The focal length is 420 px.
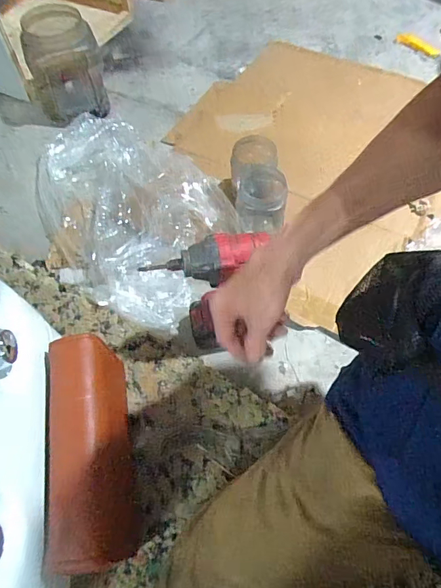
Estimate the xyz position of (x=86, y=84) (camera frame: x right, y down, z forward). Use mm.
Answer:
(-328, -515, 1027)

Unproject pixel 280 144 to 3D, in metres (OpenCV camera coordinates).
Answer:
(0.147, -0.367, 1.026)

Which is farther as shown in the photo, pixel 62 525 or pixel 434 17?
pixel 434 17

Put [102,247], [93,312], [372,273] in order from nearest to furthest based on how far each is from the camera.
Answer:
1. [372,273]
2. [93,312]
3. [102,247]

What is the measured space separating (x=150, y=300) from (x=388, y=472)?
50.3 centimetres

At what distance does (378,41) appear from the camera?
1.25 meters

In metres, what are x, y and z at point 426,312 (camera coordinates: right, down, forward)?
(0.189, 0.017, 0.384)

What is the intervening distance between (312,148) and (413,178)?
2.247 feet

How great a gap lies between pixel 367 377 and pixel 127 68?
1.16 meters

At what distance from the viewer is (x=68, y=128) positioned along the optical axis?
106.0 cm

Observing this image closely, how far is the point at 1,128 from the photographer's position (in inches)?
43.26

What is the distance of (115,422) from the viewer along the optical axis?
528 millimetres

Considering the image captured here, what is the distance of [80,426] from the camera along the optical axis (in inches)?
19.64

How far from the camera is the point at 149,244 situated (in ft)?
2.77

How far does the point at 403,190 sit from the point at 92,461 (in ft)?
1.47

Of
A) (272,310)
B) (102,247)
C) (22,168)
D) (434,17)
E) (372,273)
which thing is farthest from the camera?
(434,17)

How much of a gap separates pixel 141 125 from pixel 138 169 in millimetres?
207

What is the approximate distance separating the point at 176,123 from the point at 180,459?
2.709 feet

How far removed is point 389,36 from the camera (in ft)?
4.29

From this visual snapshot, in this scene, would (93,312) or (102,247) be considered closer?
(93,312)

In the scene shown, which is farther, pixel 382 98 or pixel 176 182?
pixel 382 98

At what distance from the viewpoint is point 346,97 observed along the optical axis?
1.11 meters

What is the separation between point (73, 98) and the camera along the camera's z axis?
1.04 meters
